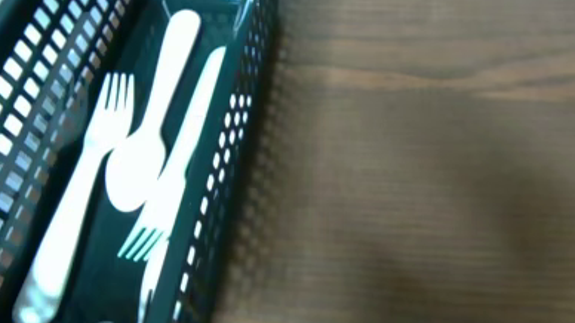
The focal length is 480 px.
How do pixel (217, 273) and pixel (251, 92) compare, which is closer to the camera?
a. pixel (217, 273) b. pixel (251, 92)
a. pixel (217, 273)
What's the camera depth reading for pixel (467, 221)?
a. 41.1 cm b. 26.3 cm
b. 26.3 cm
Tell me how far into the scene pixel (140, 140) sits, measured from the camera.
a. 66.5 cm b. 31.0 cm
b. 31.0 cm
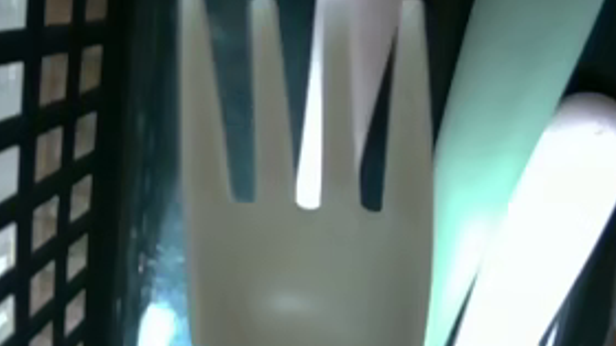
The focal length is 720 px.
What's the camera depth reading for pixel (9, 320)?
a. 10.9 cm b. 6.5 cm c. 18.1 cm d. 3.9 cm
a. 10.9 cm
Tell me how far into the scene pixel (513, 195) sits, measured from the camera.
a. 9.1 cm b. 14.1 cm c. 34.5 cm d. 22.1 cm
b. 14.1 cm
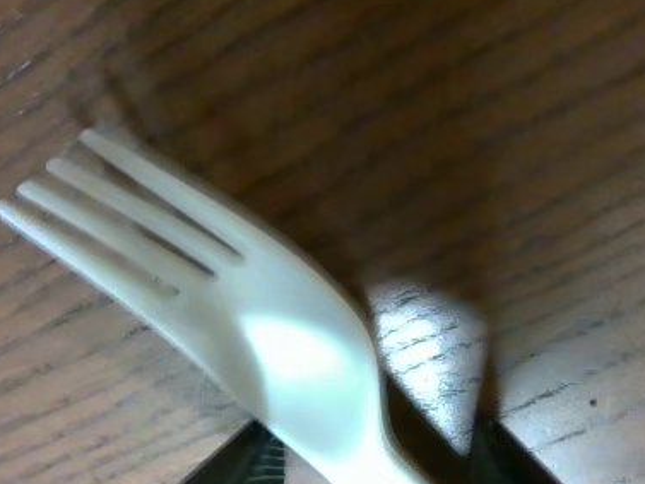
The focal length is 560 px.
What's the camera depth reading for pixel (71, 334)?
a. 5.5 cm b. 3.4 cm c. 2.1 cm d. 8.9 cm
d. 8.9 cm
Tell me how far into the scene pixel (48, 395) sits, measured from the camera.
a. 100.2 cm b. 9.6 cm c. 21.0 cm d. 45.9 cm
b. 9.6 cm
